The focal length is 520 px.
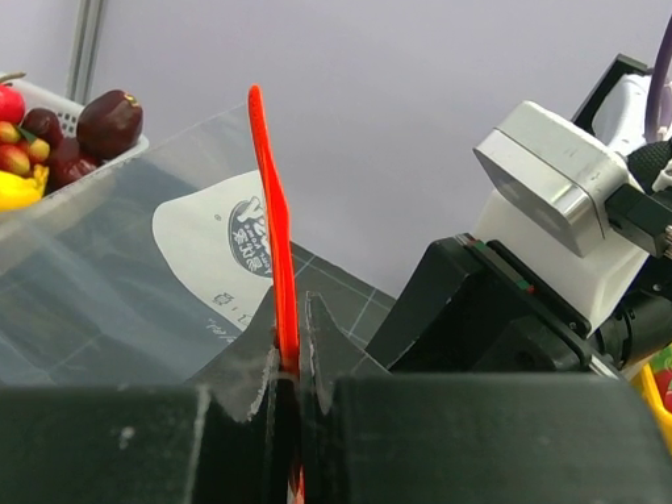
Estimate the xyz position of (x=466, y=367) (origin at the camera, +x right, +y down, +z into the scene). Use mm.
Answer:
(52, 46, 212)

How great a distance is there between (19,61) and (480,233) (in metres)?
0.834

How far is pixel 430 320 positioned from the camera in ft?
0.663

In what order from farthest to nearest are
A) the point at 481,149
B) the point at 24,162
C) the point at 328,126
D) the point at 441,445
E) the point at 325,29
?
the point at 328,126, the point at 325,29, the point at 24,162, the point at 481,149, the point at 441,445

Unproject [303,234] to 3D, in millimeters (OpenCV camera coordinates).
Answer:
(-56, -29, 873)

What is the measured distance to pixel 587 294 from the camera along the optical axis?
180 mm

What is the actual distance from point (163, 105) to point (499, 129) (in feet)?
2.637

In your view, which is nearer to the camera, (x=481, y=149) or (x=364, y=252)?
(x=481, y=149)

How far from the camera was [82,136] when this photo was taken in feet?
2.030

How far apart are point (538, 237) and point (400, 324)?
0.062m

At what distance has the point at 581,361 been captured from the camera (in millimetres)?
174

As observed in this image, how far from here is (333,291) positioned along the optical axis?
752mm

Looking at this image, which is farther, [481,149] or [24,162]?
[24,162]

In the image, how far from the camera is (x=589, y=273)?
0.176 metres

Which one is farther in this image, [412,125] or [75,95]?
[75,95]

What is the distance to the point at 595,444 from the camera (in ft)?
0.111

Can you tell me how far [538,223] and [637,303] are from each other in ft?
0.296

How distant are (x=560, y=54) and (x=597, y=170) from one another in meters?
0.610

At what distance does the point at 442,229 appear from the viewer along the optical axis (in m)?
0.803

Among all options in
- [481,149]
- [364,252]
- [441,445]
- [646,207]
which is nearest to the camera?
[441,445]

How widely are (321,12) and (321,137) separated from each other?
0.591 ft

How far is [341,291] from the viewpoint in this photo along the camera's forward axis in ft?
2.495

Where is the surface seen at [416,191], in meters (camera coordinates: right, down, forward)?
(0.121, -0.092, 0.792)
